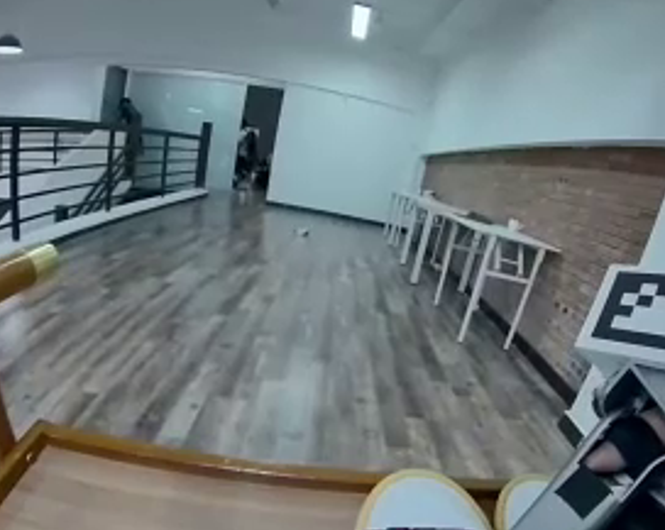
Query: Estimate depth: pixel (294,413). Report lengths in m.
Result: 1.344 m.
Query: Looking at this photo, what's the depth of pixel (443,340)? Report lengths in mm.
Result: 2261 mm.
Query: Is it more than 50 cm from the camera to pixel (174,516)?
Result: No.
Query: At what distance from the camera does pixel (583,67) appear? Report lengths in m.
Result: 2.019 m.
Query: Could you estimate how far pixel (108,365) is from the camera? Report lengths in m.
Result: 1.472 m.
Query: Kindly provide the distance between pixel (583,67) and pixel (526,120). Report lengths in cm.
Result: 69.8 cm.
